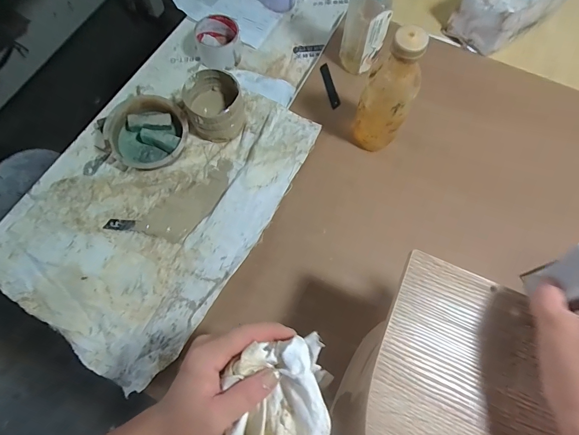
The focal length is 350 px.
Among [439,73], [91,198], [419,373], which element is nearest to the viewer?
[419,373]

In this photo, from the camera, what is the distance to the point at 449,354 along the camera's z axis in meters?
0.30

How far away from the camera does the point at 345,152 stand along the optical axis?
578 mm

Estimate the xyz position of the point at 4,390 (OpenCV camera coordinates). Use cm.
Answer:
(-106.7, 64.9, 130.9)

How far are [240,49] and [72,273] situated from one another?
0.48 meters

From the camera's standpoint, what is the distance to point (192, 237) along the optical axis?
528 millimetres

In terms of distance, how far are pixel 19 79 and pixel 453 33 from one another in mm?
1400

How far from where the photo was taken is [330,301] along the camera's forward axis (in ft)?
1.64

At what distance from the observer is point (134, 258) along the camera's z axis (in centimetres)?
52.1

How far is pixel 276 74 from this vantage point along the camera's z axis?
65.8 cm

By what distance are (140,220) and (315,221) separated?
271 mm

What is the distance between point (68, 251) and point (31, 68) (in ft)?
3.72

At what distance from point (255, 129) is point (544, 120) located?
52.8cm

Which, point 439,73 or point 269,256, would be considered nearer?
point 269,256

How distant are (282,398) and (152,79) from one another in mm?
595

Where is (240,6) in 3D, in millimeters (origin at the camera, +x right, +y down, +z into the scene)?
(-99, -429, 712)

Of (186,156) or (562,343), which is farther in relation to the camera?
(186,156)

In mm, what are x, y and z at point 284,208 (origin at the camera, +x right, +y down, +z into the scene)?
(-7, -14, 535)

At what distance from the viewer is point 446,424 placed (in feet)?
0.91

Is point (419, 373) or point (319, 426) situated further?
point (419, 373)

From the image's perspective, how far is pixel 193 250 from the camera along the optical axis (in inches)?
20.28

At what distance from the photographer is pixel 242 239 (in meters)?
0.52

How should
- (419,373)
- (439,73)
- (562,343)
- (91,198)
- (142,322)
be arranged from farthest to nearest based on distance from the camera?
(439,73), (91,198), (142,322), (419,373), (562,343)
